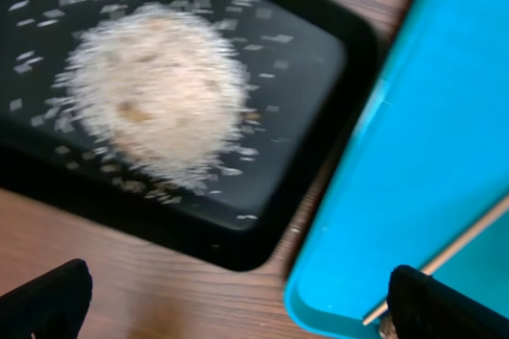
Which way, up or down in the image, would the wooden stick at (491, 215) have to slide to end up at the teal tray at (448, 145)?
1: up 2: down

1

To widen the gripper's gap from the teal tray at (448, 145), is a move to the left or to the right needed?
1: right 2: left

2

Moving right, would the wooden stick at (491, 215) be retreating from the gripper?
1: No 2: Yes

2

